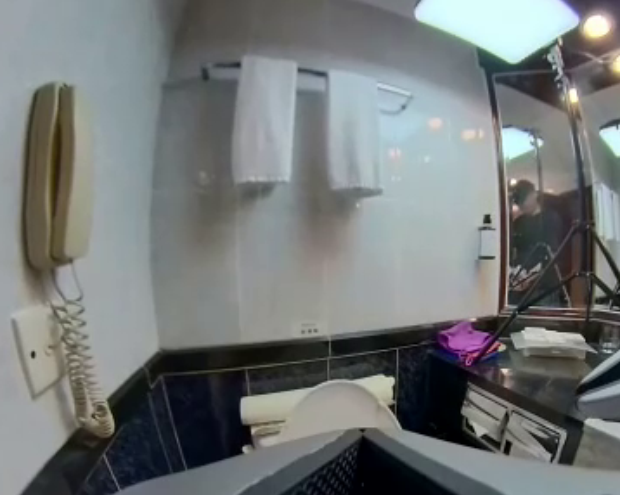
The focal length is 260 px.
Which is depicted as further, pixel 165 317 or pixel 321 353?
pixel 321 353

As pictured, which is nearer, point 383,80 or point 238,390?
point 238,390

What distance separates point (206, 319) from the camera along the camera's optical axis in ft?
2.146

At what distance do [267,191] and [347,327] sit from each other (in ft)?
1.438

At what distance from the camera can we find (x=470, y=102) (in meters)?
0.887

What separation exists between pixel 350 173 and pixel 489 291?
0.694 m

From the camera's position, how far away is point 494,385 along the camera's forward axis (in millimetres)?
490

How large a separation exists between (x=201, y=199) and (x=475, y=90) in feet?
3.606

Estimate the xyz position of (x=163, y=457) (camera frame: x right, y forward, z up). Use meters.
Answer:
(-0.379, 0.480, -0.479)

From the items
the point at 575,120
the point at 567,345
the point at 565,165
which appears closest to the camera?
the point at 567,345

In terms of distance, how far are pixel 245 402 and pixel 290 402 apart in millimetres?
117

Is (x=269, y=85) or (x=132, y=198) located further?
(x=269, y=85)

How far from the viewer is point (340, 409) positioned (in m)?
0.510

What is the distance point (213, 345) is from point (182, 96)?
0.678m

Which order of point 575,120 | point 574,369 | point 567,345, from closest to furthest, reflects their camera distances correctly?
point 574,369, point 567,345, point 575,120

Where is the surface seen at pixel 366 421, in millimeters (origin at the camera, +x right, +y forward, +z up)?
(120, 507, -400)

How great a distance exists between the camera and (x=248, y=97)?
0.628 metres

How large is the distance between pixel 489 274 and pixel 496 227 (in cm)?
18.8

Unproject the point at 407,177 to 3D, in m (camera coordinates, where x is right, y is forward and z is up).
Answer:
(0.303, 0.798, 0.232)

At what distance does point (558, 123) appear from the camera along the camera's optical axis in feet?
3.244

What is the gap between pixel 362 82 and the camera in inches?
27.72

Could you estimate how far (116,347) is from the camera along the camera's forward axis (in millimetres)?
424

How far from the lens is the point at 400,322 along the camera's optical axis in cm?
75.7
